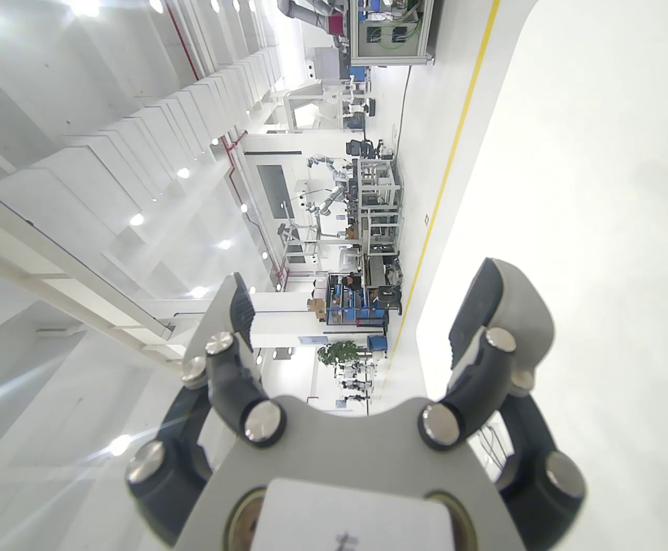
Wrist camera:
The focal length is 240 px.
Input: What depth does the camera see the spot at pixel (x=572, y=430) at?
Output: 0.28 metres
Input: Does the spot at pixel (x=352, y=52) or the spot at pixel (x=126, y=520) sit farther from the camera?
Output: the spot at pixel (x=126, y=520)
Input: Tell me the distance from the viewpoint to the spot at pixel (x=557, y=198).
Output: 0.29 metres
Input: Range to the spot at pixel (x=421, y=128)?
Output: 3.06 metres
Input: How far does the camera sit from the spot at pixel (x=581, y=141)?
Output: 0.26 metres
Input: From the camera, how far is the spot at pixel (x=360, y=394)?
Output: 6.97 metres
